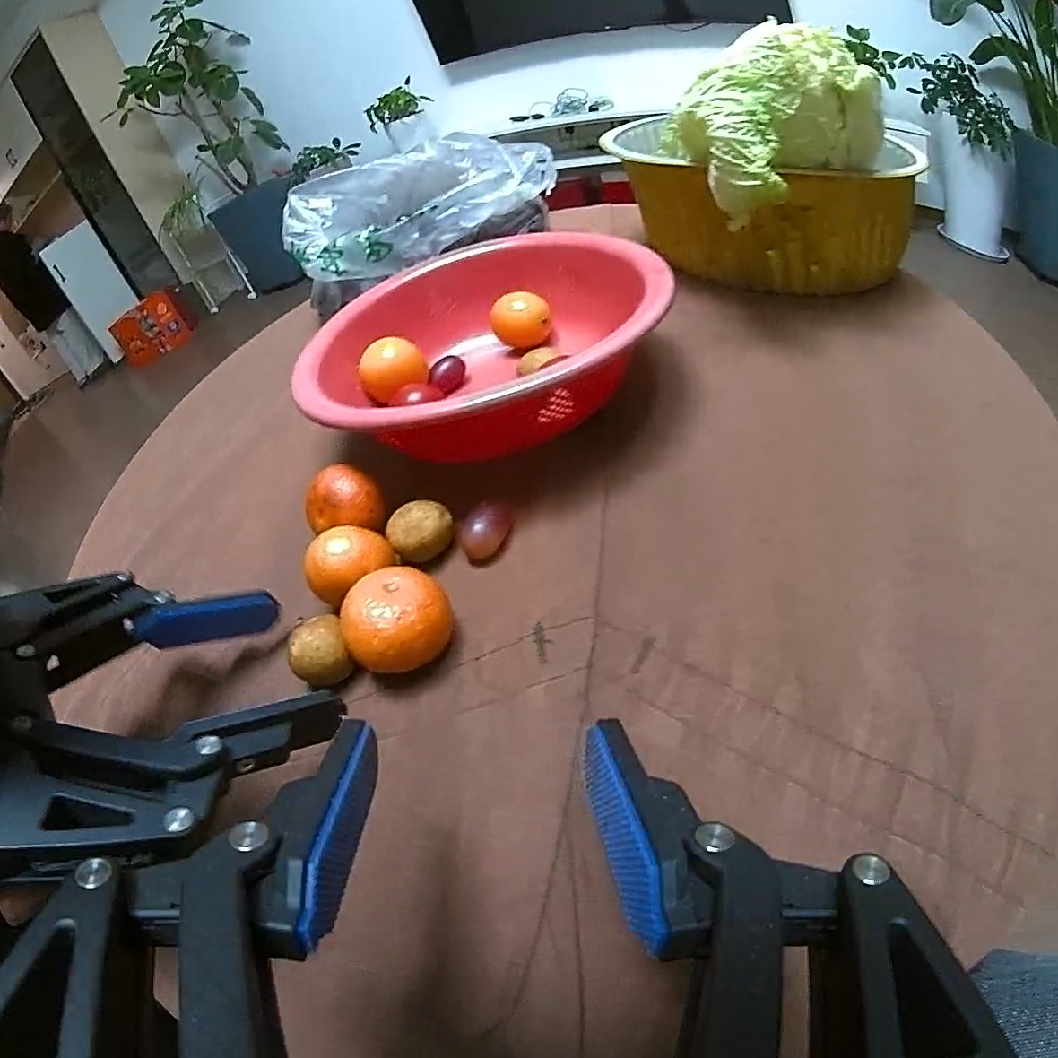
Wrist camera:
Pick the brown fruit @ (420, 527) as your reference: is the red bowl @ (609, 289) to the left or to the right in the frame? -> right
Do you think the brown fruit @ (420, 527) is too wide for the gripper fingers if they open to 0.6 in? True or false? -> true
Image-space vertical direction needed to move the brown fruit @ (420, 527) onto the red bowl @ (609, 289): up or down? -> up
